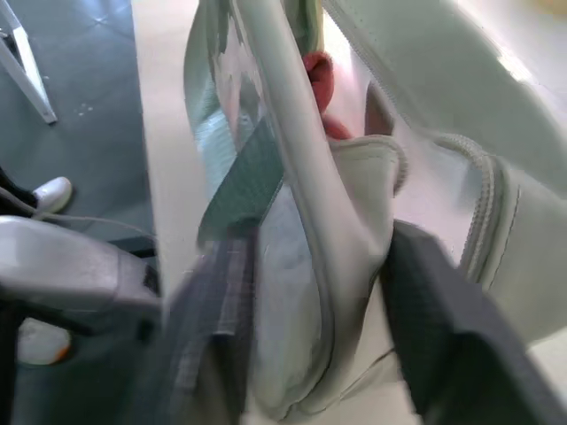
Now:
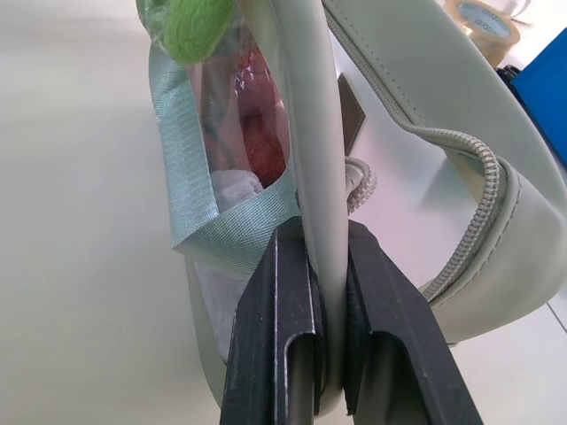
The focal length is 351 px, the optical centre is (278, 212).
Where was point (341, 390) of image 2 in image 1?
on the gripper
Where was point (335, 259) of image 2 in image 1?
moved
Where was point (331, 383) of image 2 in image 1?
on the gripper
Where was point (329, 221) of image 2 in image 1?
moved
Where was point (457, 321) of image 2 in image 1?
on the gripper
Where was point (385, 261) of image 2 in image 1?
on the gripper
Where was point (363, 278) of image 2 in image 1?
on the gripper
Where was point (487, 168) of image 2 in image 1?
on the gripper
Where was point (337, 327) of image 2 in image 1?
on the gripper
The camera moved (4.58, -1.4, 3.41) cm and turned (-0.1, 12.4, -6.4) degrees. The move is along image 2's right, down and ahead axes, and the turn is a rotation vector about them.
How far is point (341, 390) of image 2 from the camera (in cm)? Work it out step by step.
Same point in image 1: it moves with the camera, so can't triangulate
Estimated depth ≈ 6.8 cm
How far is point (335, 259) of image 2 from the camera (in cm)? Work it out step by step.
Same point in image 1: it moved, so can't triangulate
Estimated depth ≈ 6.6 cm
